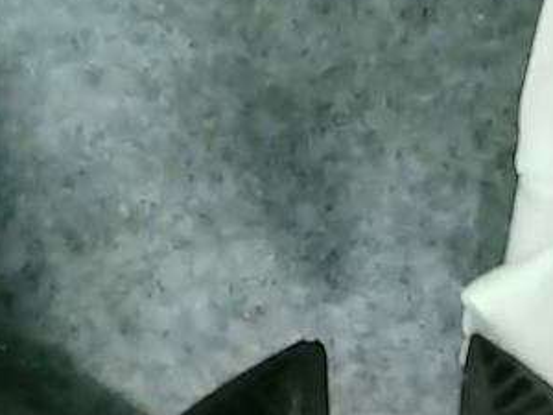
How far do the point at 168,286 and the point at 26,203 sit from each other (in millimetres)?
27

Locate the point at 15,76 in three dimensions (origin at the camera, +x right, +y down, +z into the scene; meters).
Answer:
(-0.040, -0.020, 0.136)

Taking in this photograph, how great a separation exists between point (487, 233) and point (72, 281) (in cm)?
7.1

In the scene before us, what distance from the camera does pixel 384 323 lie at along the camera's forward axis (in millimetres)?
145

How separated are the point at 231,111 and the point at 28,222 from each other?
40 millimetres

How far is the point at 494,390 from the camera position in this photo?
115mm

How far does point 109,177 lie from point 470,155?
5.9cm

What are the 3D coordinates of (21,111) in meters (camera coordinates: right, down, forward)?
(-0.040, -0.015, 0.138)

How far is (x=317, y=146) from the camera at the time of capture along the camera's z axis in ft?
0.444

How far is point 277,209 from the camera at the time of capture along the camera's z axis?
0.139 m

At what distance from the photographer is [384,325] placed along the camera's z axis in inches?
5.70

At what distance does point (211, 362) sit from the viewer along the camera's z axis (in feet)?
0.495

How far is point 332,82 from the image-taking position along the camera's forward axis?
0.131m

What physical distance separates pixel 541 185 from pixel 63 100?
7.8 centimetres

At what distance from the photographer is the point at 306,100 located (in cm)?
13.3

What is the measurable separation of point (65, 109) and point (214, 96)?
2.4 centimetres

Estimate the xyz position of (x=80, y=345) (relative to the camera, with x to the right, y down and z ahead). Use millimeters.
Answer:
(-35, 25, 153)

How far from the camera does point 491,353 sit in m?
0.124
